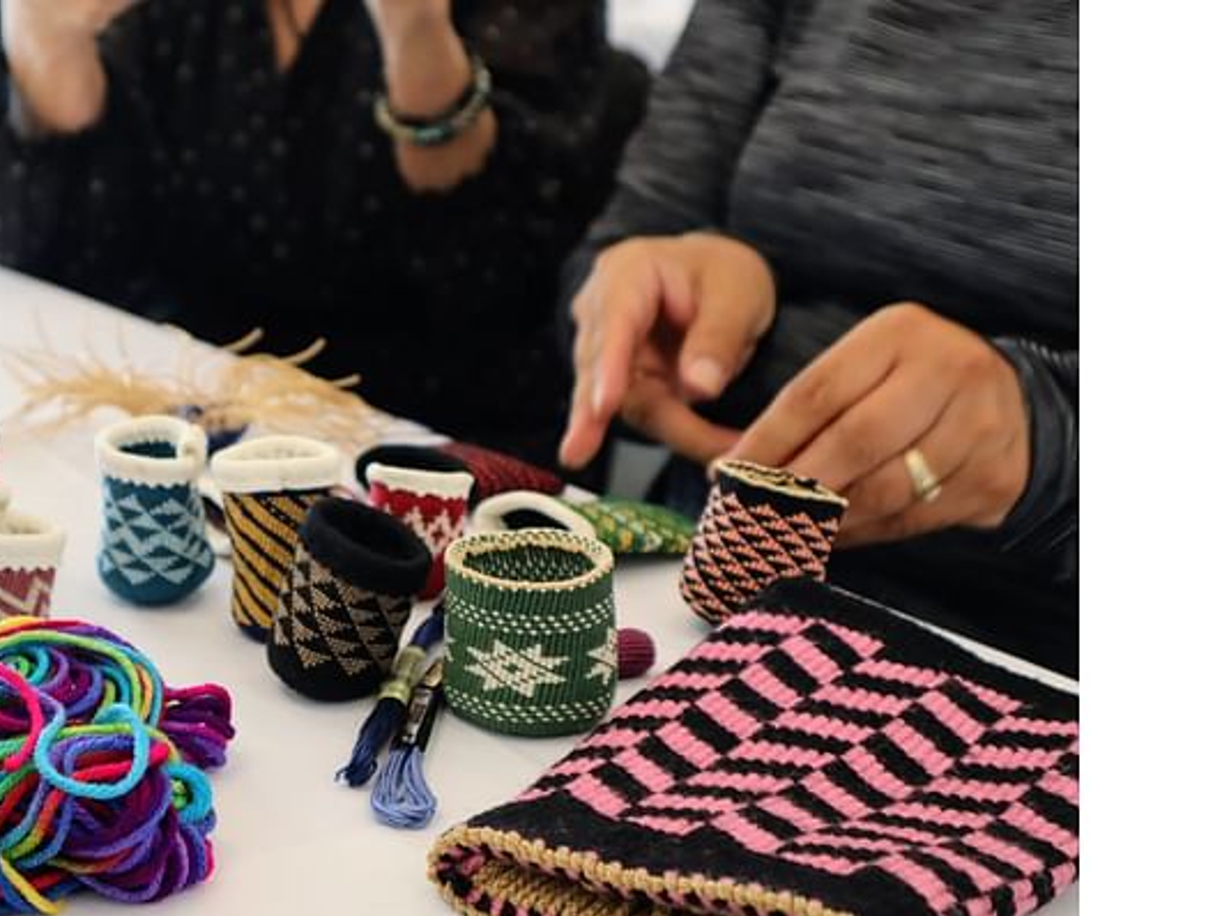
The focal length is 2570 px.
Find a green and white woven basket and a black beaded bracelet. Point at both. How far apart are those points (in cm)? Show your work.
Green and white woven basket: at (530, 631), depth ~ 83.3 cm
Black beaded bracelet: at (443, 120), depth ~ 146.2 cm
Offset across the image ~ 24.9 cm
Depth offset = 146.2 - 83.3 = 62.9 cm
Distance = sqrt(offset across the image**2 + depth offset**2) = sqrt(24.9**2 + 62.9**2) = 67.6 cm
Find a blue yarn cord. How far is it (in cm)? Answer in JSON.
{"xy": [390, 710], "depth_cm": 84.5}
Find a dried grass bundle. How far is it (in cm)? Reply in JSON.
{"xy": [196, 387], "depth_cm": 116.6}
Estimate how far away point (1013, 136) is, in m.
1.134
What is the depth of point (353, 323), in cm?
162.1
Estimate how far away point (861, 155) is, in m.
1.188
